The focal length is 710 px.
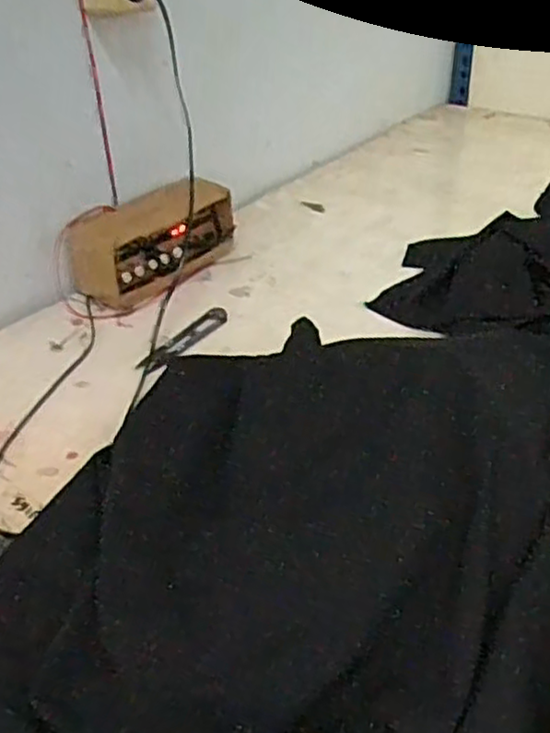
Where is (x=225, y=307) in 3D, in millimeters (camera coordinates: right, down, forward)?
(-51, -60, 726)

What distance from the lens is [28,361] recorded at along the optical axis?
657 millimetres

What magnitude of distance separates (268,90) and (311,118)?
0.11m

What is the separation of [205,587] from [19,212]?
462 mm

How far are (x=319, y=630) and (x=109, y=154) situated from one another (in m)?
0.56

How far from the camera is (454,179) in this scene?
990mm

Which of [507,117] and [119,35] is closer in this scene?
[119,35]

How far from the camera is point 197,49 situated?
32.37 inches

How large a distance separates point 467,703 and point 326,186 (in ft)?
2.51

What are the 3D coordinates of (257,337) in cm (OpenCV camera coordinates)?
(-1.7, -2.8, 69.7)

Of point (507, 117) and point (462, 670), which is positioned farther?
point (507, 117)

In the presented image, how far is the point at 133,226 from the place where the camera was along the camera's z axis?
2.405 ft

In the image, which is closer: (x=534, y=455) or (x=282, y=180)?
(x=534, y=455)

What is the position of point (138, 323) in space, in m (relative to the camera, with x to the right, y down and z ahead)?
(-0.136, -0.043, 0.712)

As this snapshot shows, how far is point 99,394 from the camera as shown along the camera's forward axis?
623mm

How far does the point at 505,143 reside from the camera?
1087mm

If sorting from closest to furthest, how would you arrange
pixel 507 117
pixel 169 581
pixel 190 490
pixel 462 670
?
pixel 462 670 < pixel 169 581 < pixel 190 490 < pixel 507 117

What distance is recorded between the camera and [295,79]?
0.99m

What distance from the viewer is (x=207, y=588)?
39.5cm

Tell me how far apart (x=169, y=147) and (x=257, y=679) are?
61.2 cm

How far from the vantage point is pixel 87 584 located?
40.9 cm

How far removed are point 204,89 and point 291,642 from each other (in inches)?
26.34

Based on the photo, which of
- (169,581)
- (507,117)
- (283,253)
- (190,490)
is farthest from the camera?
(507,117)
